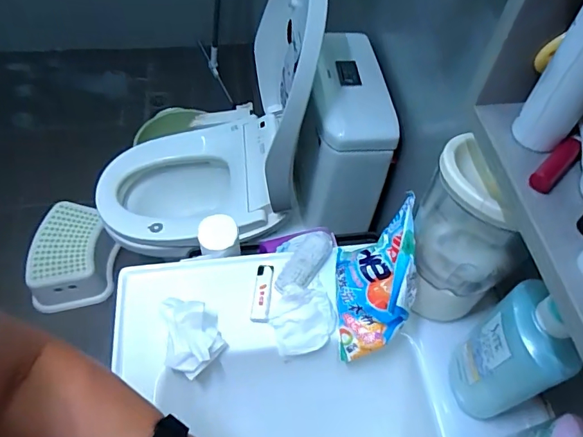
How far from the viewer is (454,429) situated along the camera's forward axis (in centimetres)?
60.3

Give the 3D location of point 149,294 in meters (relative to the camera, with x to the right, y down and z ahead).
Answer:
(-0.190, 0.101, 0.617)

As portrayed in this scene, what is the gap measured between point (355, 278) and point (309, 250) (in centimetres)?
7.4

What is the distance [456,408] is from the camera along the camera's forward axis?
1.988 ft

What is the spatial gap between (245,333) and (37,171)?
186.7cm

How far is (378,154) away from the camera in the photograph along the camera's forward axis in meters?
0.923

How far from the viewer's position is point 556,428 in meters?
0.410

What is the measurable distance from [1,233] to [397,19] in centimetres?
130.3

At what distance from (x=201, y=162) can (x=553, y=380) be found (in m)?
1.083

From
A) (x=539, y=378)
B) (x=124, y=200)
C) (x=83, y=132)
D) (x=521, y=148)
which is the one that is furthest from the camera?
(x=83, y=132)

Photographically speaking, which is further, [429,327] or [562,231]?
[429,327]

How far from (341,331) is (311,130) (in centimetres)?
57.3

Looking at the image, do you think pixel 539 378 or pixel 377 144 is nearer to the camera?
pixel 539 378

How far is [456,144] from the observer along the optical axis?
1.487ft

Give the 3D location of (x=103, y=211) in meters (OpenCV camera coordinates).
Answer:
(-0.469, -0.017, 1.155)

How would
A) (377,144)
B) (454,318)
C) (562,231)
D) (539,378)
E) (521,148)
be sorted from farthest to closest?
(377,144) → (454,318) → (539,378) → (521,148) → (562,231)

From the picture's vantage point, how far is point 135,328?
61.8 centimetres

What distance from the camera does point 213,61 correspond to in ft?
6.764

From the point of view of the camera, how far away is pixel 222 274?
628 mm

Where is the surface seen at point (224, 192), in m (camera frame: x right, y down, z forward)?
(-0.195, -0.075, 1.333)

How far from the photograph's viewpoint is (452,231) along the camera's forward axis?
20.32 inches

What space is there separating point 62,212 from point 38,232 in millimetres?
92

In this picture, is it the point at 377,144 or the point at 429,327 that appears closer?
the point at 429,327
